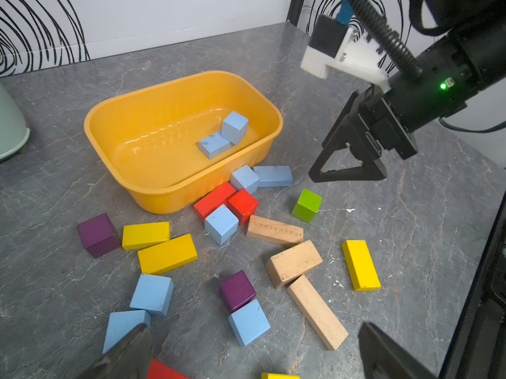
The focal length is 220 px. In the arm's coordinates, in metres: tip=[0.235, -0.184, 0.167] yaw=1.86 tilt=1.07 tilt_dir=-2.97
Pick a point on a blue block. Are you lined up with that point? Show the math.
Blue block: at (248, 320)
Where the gripper would land if lowered straight down: (220, 346)
Offset right in the picture: about 0.022 m
Offset up in the picture: about 0.020 m
Picture right, in the arm's axes = (cos(yaw), sin(yaw)) = (cos(1.86), sin(1.86)) = (-0.285, 0.958)
Picture up, in the arm's axes = (-sin(yaw), cos(yaw)) = (-0.958, -0.285)
Move = offset right * picture right + offset up * picture up = 0.022 * (-0.285, 0.958) + 0.020 * (-0.958, -0.285) = (-0.025, 0.015) m
Target = tip + move = (0.235, -0.184) + (-0.025, 0.015) = (0.210, -0.169) m
Distance to move = sqrt((-0.025)^2 + 0.015^2) = 0.029 m
Lined up (within 0.02 m)? 0.029 >= 0.02, so no
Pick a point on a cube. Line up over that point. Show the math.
Cube: at (97, 233)
Where the gripper would land if lowered straight down: (220, 346)
Offset right in the picture: about -0.140 m
Offset up in the picture: about 0.093 m
Picture right, in the arm's axes = (cos(yaw), sin(yaw)) = (cos(1.86), sin(1.86)) = (-0.285, 0.958)
Picture up, in the arm's axes = (-sin(yaw), cos(yaw)) = (-0.958, -0.285)
Move = offset right * picture right + offset up * picture up = -0.140 * (-0.285, 0.958) + 0.093 * (-0.958, -0.285) = (-0.049, -0.161) m
Target = tip + move = (0.235, -0.184) + (-0.049, -0.161) = (0.186, -0.345) m
Distance to move = sqrt((-0.049)^2 + (-0.161)^2) = 0.168 m
Lined up before the move (within 0.02 m)? 0.168 >= 0.02, so no
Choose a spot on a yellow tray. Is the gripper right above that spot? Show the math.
Yellow tray: at (146, 128)
Where the gripper would land if lowered straight down: (220, 346)
Offset right in the picture: about -0.138 m
Offset up in the picture: about 0.268 m
Picture right, in the arm's axes = (cos(yaw), sin(yaw)) = (cos(1.86), sin(1.86)) = (-0.285, 0.958)
Picture up, in the arm's axes = (-sin(yaw), cos(yaw)) = (-0.958, -0.285)
Move = offset right * picture right + offset up * picture up = -0.138 * (-0.285, 0.958) + 0.268 * (-0.958, -0.285) = (-0.217, -0.209) m
Target = tip + move = (0.235, -0.184) + (-0.217, -0.209) = (0.018, -0.393) m
Distance to move = sqrt((-0.217)^2 + (-0.209)^2) = 0.301 m
Lined up (within 0.02 m)? 0.301 >= 0.02, so no
